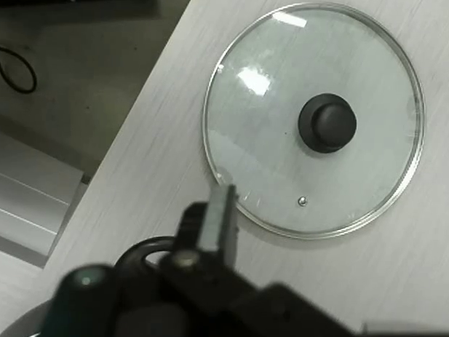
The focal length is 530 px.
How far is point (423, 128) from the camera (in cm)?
59.6
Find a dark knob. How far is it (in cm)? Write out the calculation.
Location: (325, 118)
Opposite edges: (300, 136), (352, 110)
Size in the image = sqrt((352 - 300)**2 + (136 - 110)**2) = 58 px
Real size ~ 6.1 cm
Depth = focal length * real size / size in the image = 530 * 6.1 / 58 = 55.7 cm
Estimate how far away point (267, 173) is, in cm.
56.5
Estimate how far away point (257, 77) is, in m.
0.554
